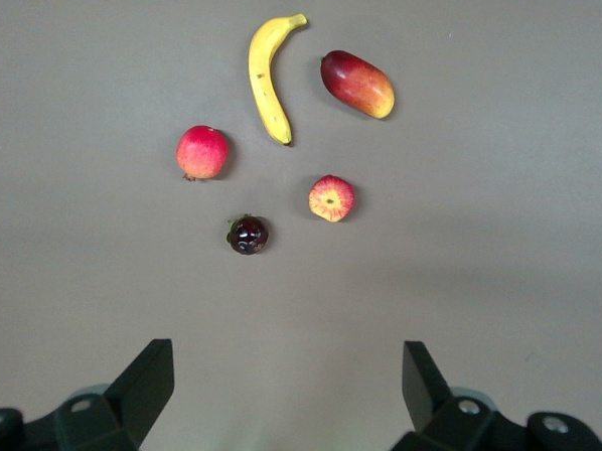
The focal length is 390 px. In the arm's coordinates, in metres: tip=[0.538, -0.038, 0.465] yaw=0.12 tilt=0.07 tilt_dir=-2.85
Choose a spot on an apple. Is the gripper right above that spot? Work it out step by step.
Apple: at (332, 198)
Where the gripper would land: (327, 222)
Error right in the picture ≈ 0.011 m
Error up in the picture ≈ 0.043 m
Picture right, in the arm's axes = (cos(yaw), sin(yaw)) = (cos(0.12), sin(0.12)) = (0.993, 0.120)
Picture up, in the arm's axes = (-sin(yaw), cos(yaw)) = (-0.120, 0.993)
Move = error right · picture right + error up · picture up = 0.011 · (0.993, 0.120) + 0.043 · (-0.120, 0.993) = (0.006, 0.044) m
New position = tip + move = (0.538, -0.038) + (0.006, 0.044) = (0.544, 0.006) m
Distance to move = √(0.006² + 0.044²) = 0.044 m
Lined up (within 0.02 m)? 0.044 ≥ 0.02, so no
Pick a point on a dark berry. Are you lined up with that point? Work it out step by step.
Dark berry: at (247, 237)
Where the gripper would land: (327, 222)
Error right in the picture ≈ -0.120 m
Error up in the picture ≈ -0.015 m
Picture right, in the arm's axes = (cos(yaw), sin(yaw)) = (cos(0.12), sin(0.12)) = (0.993, 0.120)
Picture up, in the arm's axes = (-sin(yaw), cos(yaw)) = (-0.120, 0.993)
Move = error right · picture right + error up · picture up = -0.120 · (0.993, 0.120) + (-0.015) · (-0.120, 0.993) = (-0.117, -0.029) m
New position = tip + move = (0.538, -0.038) + (-0.117, -0.029) = (0.421, -0.067) m
Distance to move = √((-0.117)² + (-0.029)²) = 0.121 m
Lined up (within 0.02 m)? 0.121 ≥ 0.02, so no
